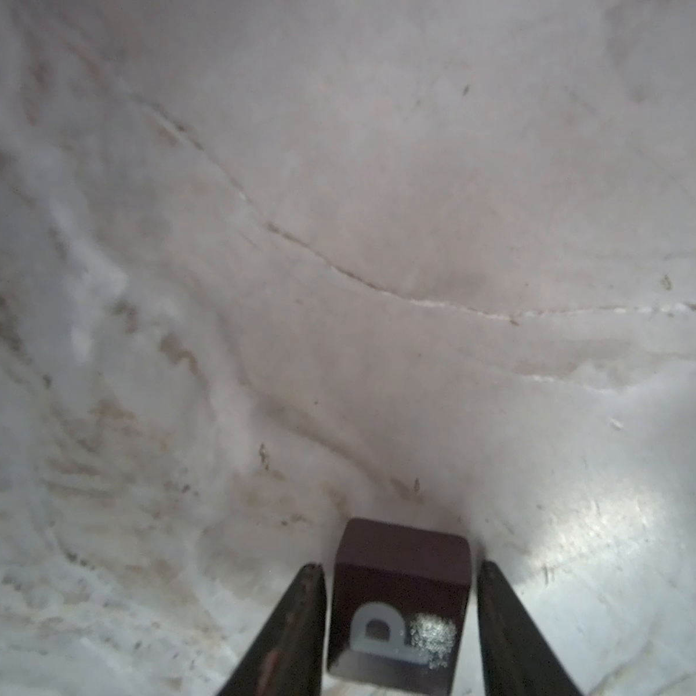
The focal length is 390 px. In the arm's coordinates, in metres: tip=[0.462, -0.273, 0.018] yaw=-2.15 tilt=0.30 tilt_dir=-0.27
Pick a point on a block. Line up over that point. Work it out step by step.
Block: at (405, 569)
Going straight down, the gripper lands at: (404, 583)
Offset right in the image ≈ 0.001 m
Offset up in the image ≈ 0.010 m
Image right, in the arm's axes = (cos(yaw), sin(yaw)) = (cos(-2.15), sin(-2.15)) = (-0.547, -0.837)
Image up, in the arm's axes = (-sin(yaw), cos(yaw)) = (0.837, -0.547)
Move = offset right × image right + offset up × image up = 0.001 × (-0.547, -0.837) + 0.010 × (0.837, -0.547) = (0.008, -0.006) m
Goal = tip + move = (0.462, -0.273) + (0.008, -0.006) = (0.470, -0.279) m
Length of the move = √(0.008² + (-0.006)²) = 0.010 m
Already lined up (within 0.02 m)? 0.010 < 0.02, so yes
